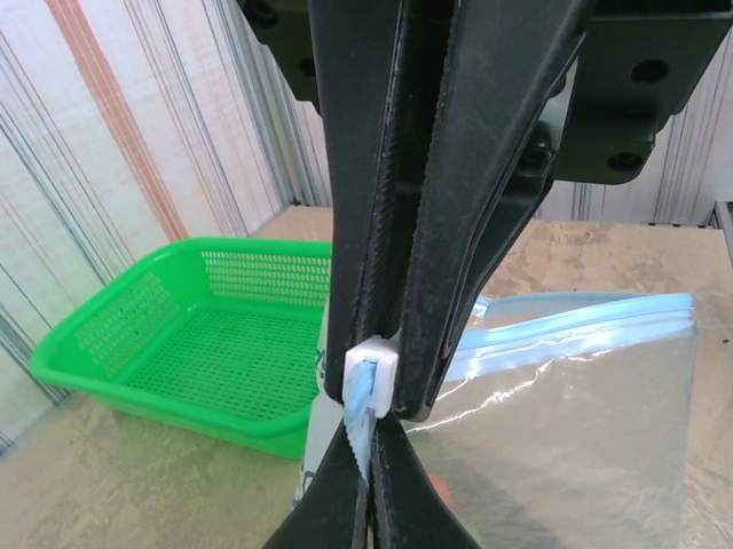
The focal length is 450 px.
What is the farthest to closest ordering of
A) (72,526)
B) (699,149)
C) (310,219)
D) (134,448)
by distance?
1. (310,219)
2. (699,149)
3. (134,448)
4. (72,526)

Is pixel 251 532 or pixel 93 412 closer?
pixel 251 532

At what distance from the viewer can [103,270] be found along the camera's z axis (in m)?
0.616

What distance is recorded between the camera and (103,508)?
0.418 metres

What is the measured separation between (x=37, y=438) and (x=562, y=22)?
641mm

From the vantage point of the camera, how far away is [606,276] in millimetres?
552

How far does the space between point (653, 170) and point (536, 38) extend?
0.712 metres

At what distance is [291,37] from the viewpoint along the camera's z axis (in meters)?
0.101

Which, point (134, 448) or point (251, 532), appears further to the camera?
point (134, 448)

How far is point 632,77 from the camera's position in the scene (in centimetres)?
9.7

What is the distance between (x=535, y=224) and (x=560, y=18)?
0.655m

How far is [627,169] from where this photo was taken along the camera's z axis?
4.51 inches

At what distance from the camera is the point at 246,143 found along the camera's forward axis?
2.738 ft

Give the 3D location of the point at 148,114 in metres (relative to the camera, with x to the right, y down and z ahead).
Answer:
(-0.315, -0.231, 0.653)

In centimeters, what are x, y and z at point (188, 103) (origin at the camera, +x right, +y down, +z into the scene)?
(-27.8, -27.0, 71.2)

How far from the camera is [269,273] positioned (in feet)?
1.934

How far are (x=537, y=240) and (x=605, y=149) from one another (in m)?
0.568
